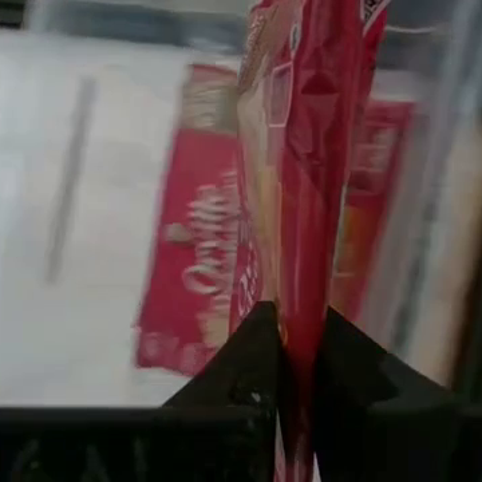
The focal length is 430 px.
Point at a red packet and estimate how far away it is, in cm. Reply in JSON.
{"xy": [185, 313], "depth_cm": 21.4}
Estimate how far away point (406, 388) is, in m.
0.062
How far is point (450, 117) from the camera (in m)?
0.293
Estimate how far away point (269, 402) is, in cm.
6.0
